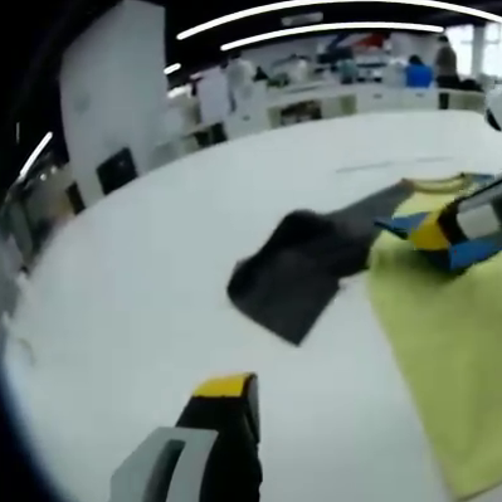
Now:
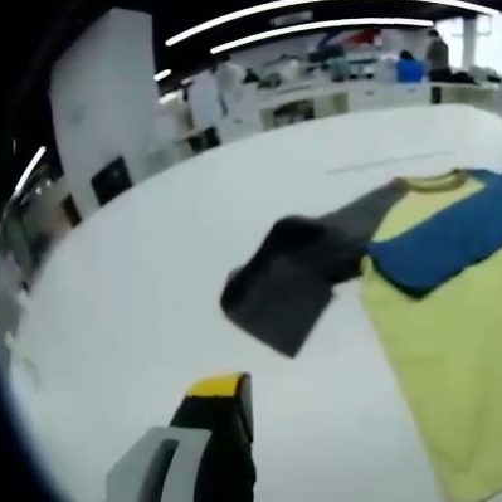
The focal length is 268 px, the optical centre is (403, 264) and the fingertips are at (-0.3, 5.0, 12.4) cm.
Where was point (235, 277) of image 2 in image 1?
[243, 267]
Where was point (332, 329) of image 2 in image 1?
[338, 320]
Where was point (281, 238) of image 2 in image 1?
[289, 232]
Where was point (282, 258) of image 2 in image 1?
[290, 252]
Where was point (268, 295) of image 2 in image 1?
[275, 286]
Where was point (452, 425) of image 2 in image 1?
[453, 418]
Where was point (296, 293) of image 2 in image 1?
[303, 285]
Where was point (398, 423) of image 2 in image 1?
[400, 414]
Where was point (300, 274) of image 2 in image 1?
[307, 268]
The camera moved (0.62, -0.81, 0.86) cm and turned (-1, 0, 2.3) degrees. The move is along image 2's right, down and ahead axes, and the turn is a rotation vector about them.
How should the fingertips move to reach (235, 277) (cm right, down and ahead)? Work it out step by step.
In image 1: (243, 267)
Lens distortion: too large to triangulate
Estimated depth ≈ 25.4 cm
Right of the camera ≈ -18.5 cm
Down from the camera ≈ 1.4 cm
From the fingertips = (right, down, depth) - fingertips = (-18.5, 1.4, 25.4) - (-0.3, 5.0, 12.4) = (-18.2, -3.6, 13.0) cm
Between the fingers? no
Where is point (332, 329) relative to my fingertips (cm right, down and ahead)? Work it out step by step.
In image 1: (338, 320)
Lens distortion: too large to triangulate
Estimated depth ≈ 23.7 cm
Right of the camera ≈ -6.6 cm
Down from the camera ≈ 6.0 cm
From the fingertips = (right, down, depth) - fingertips = (-6.6, 6.0, 23.7) - (-0.3, 5.0, 12.4) = (-6.3, 1.0, 11.3) cm
Between the fingers? no
